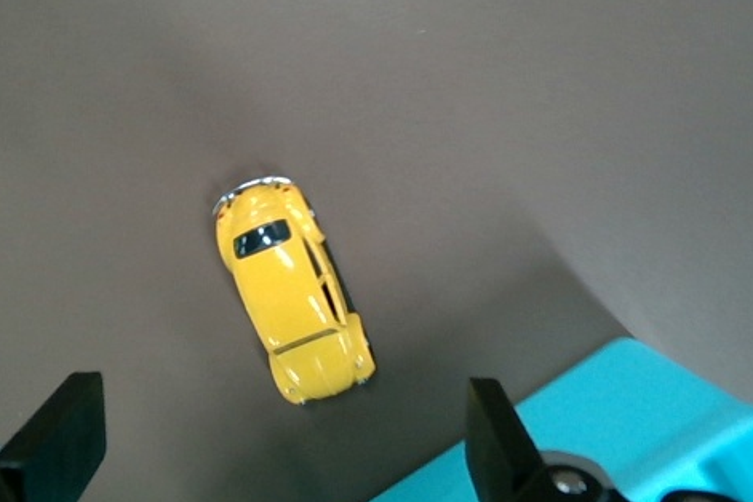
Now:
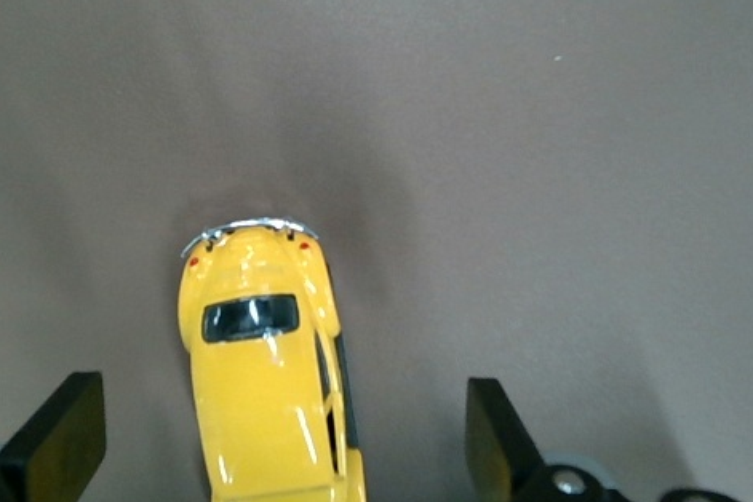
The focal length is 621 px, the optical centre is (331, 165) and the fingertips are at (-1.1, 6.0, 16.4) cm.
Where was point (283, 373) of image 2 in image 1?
[289, 267]
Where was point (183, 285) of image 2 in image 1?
[218, 232]
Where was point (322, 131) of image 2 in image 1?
[281, 115]
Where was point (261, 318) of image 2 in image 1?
[268, 237]
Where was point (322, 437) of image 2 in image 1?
[322, 300]
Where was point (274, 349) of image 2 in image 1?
[279, 253]
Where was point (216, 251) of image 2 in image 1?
[233, 206]
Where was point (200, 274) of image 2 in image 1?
[226, 222]
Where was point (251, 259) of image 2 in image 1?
[256, 205]
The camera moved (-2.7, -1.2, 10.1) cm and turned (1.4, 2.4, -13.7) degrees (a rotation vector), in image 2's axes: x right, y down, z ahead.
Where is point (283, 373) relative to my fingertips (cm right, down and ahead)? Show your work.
Match in image 1: (289, 267)
Lens distortion: small
Without the rotation = (289, 267) rotated by (-1.4, -2.4, 13.7) degrees = (238, 267)
Parallax in y = 267 − 373 = -106 px
Pixels from centre = 267 − 165 = 102 px
Depth = (focal length × move down − pixels from centre × move ahead) ÷ parallax = (621 × (-1.2) − 102 × 10.1) ÷ (-106) = (-745.2 − 1030.2) ÷ (-106) = -1775.4 ÷ (-106) = 16.7 cm
Right of the camera = (x − centre x) × depth ÷ focal length = (283 − 331) × 16.7 ÷ 621 = -1.3 cm
Down from the camera = (y − centre y) × depth ÷ focal length = (373 − 165) × 16.7 ÷ 621 = 5.6 cm
Offset = (right, down, depth) − fingertips = (-1.3, 5.6, 16.7) − (-1.1, 6.0, 16.4) = (-0.2, -0.4, 0.3) cm
Would closing now pinch that exact spot? yes
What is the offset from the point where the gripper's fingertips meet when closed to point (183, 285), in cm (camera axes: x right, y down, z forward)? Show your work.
Match in image 1: (218, 232)
Lens distortion: small
Without the rotation = (218, 232) rotated by (-1.4, -2.4, 13.7) degrees = (176, 216)
Parallax in y = 216 − 285 = -69 px
Pixels from centre = 216 − 165 = 51 px
Depth = (focal length × move down − pixels from centre × move ahead) ÷ parallax = (621 × (-1.2) − 51 × 10.1) ÷ (-69) = (-745.2 − 515.1) ÷ (-69) = -1260.3 ÷ (-69) = 18.3 cm
Right of the camera = (x − centre x) × depth ÷ focal length = (183 − 331) × 18.3 ÷ 621 = -4.4 cm
Down from the camera = (y − centre y) × depth ÷ focal length = (285 − 165) × 18.3 ÷ 621 = 3.5 cm
Offset = (right, down, depth) − fingertips = (-4.4, 3.5, 18.3) − (-1.1, 6.0, 16.4) = (-3.3, -2.5, 1.9) cm
Would closing now pinch that exact spot? no
